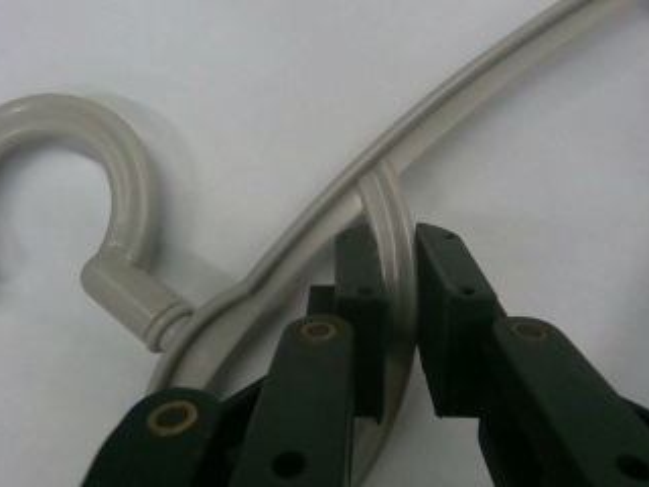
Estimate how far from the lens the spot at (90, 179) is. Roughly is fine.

about 11 cm

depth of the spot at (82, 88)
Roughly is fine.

about 13 cm

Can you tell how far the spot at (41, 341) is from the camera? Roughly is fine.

about 10 cm

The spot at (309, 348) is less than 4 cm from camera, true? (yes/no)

no

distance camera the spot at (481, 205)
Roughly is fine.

about 12 cm

